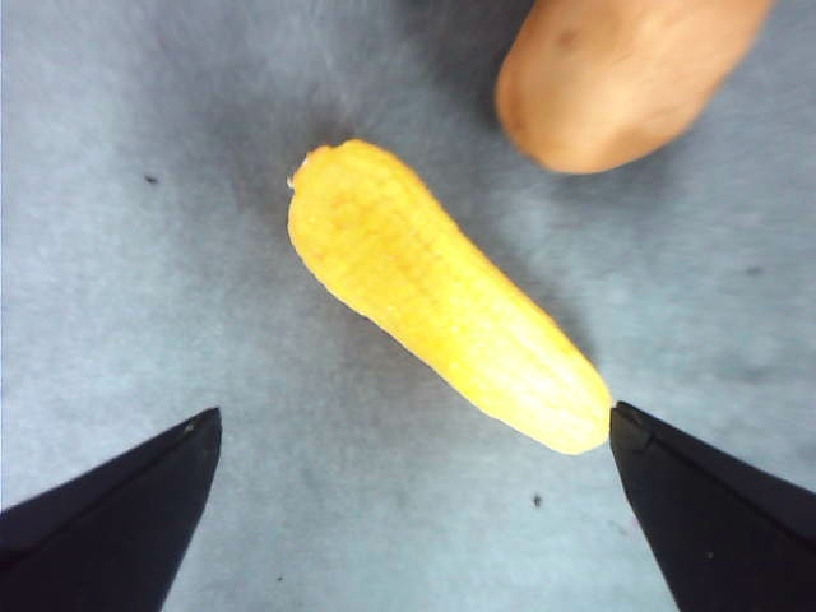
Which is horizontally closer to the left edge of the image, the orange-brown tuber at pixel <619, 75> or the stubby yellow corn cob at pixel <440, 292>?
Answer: the stubby yellow corn cob
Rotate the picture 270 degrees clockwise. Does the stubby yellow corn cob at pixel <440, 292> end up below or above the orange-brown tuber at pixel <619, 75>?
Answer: below
